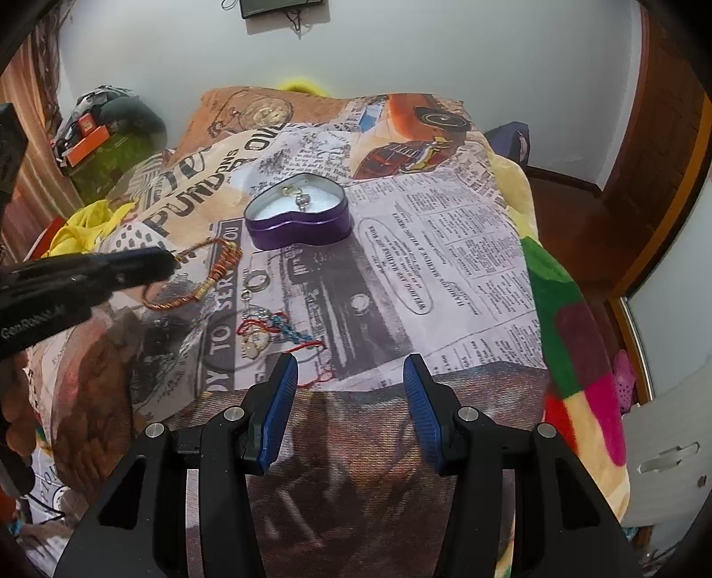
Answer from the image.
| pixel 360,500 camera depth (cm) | 10.7 |
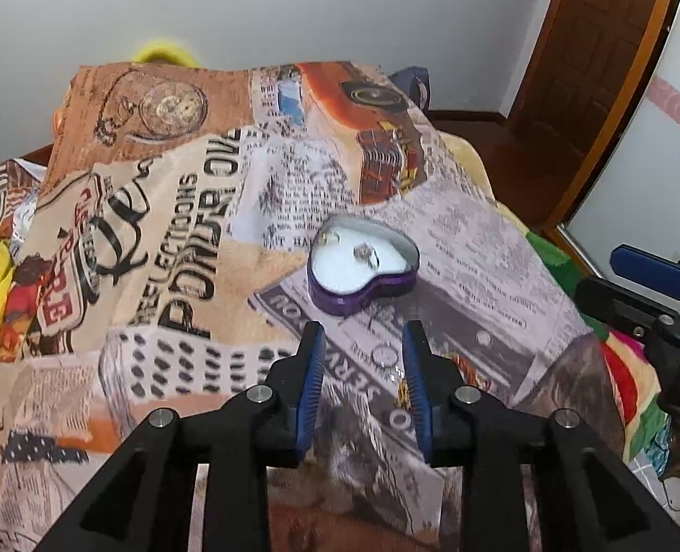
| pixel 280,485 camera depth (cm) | 16.0 |
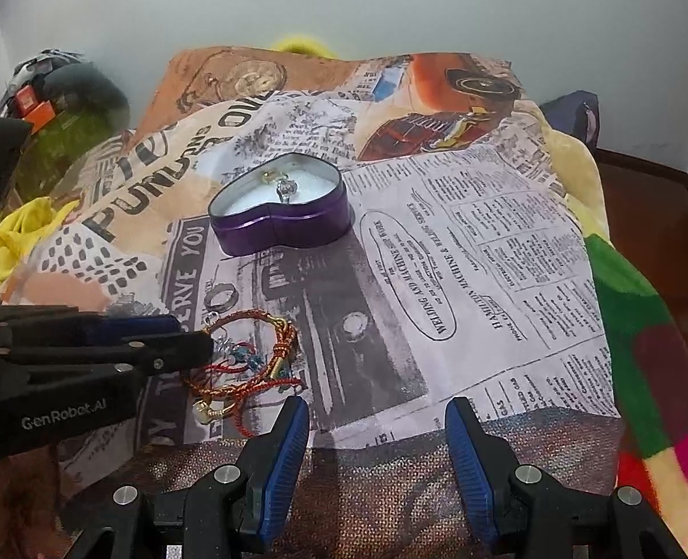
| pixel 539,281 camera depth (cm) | 18.9 |
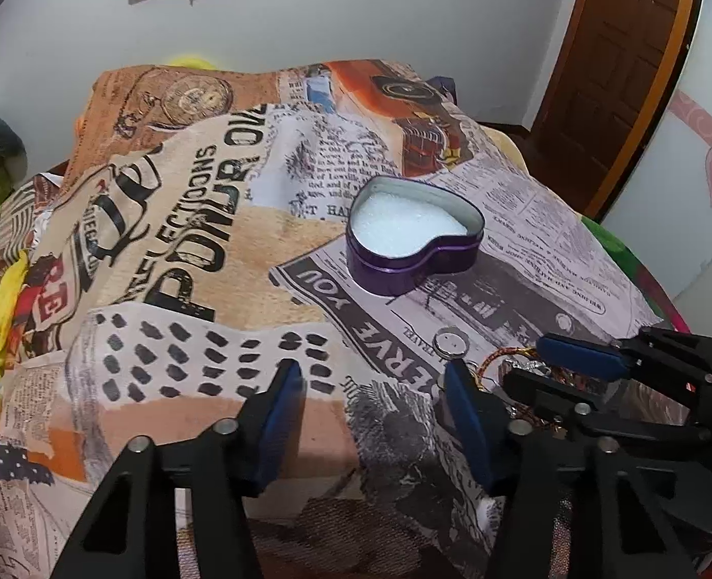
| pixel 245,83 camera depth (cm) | 55.2 |
